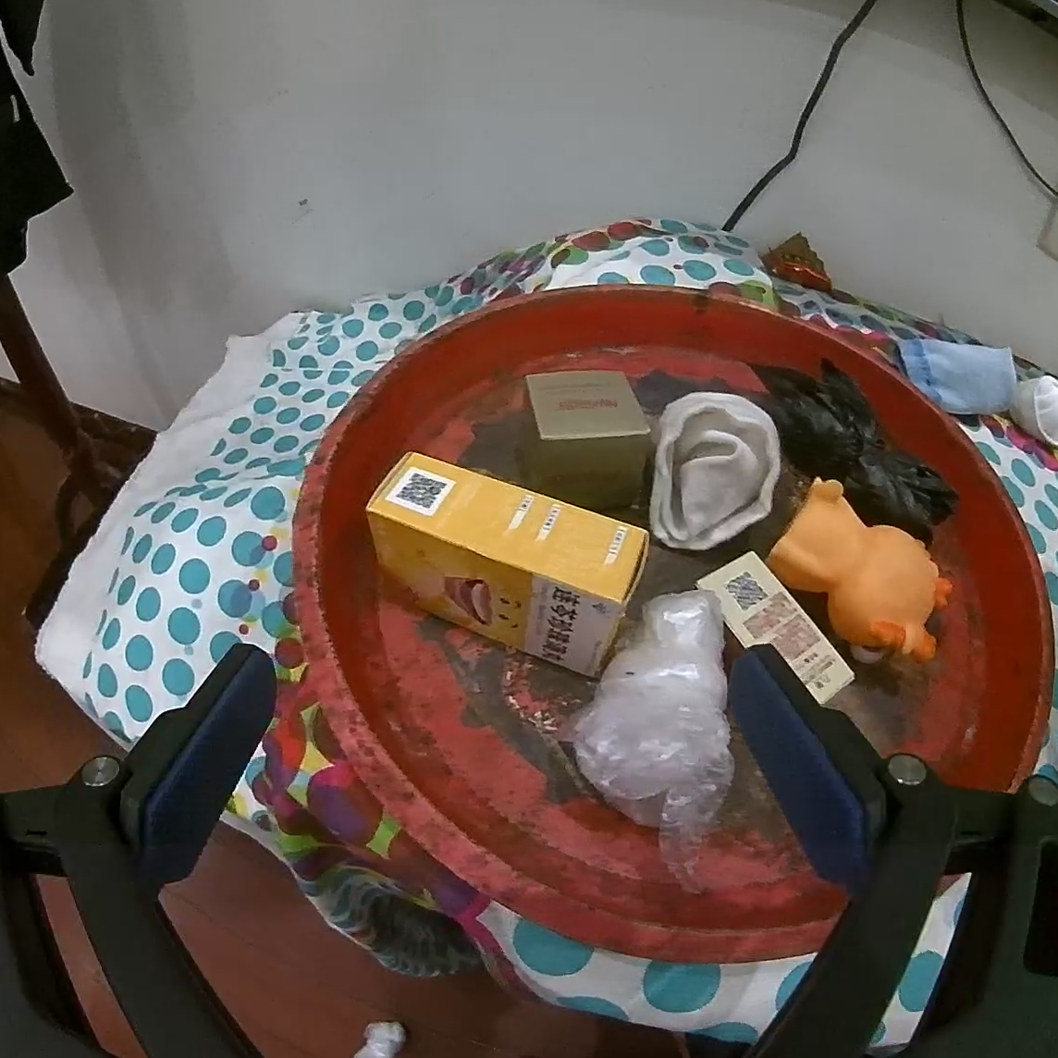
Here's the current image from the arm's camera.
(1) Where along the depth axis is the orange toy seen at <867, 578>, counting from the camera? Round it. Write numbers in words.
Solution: Seventeen centimetres.
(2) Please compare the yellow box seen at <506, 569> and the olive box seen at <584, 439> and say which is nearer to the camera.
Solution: The yellow box.
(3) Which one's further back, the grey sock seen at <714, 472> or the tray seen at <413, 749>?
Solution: The grey sock.
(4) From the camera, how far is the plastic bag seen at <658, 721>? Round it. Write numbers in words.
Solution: Fourteen centimetres.
